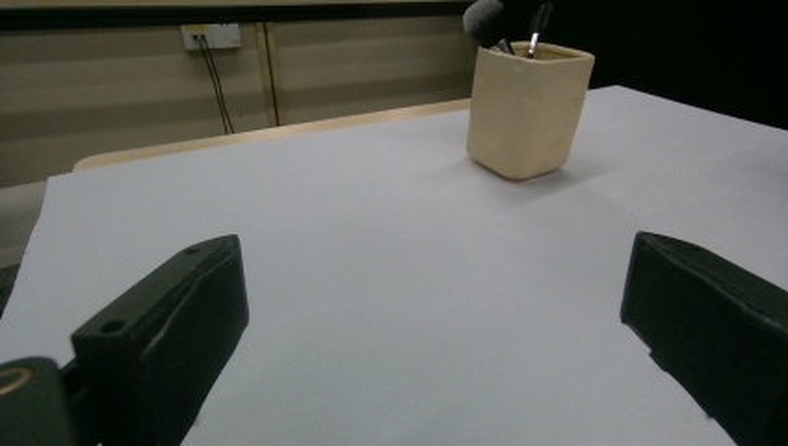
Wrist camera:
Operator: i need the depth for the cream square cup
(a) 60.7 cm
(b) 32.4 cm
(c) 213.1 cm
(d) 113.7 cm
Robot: (b)
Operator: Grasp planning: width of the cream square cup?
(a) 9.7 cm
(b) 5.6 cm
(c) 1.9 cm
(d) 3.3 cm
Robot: (a)
